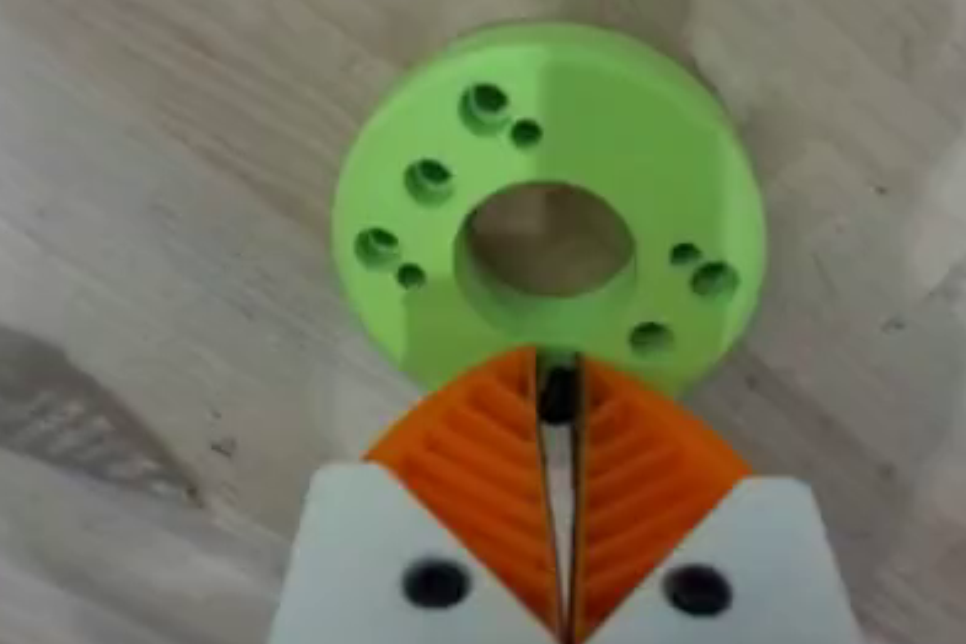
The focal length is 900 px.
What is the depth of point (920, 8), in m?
0.168
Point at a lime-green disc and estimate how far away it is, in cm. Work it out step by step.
Location: (549, 104)
Edges: (335, 203), (760, 211)
Size in the image = sqrt((760 - 335)**2 + (211 - 203)**2) = 425 px
Real size ~ 8.3 cm
Distance from the camera = focal length * real size / size in the image = 900 * 8.3 / 425 = 17.6 cm
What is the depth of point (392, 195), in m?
0.177
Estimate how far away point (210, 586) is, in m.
0.275
